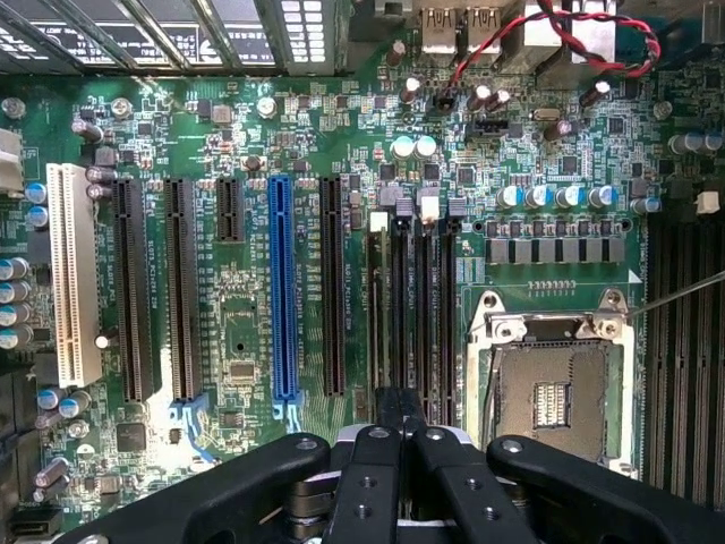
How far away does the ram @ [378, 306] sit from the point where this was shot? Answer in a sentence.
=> I'd say 19.0 cm.
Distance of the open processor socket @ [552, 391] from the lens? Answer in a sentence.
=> The camera is 19.7 cm from the open processor socket @ [552, 391].
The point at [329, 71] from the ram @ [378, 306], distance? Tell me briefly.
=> roughly 9.9 cm
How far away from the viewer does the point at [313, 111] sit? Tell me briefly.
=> Depth: 18.6 cm.
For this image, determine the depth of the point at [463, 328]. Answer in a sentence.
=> It's 19.5 cm away.
